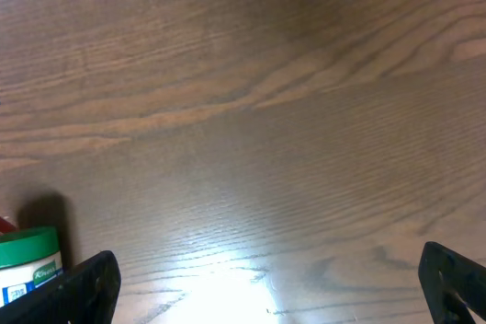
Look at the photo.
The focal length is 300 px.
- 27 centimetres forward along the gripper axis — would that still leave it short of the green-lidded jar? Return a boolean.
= False
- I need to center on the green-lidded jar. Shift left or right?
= left
